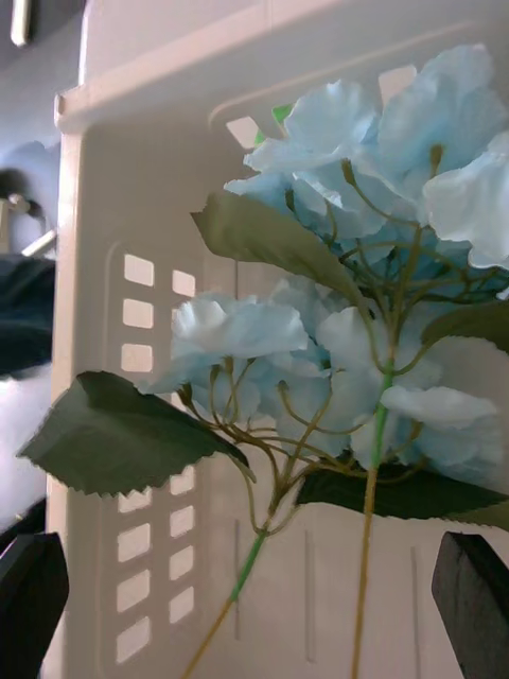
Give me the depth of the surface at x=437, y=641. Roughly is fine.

9 inches

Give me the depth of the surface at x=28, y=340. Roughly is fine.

51 inches

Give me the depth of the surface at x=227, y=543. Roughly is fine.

11 inches

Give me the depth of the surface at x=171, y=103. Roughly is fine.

8 inches

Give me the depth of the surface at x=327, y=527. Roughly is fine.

10 inches

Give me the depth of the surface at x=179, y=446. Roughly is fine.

7 inches

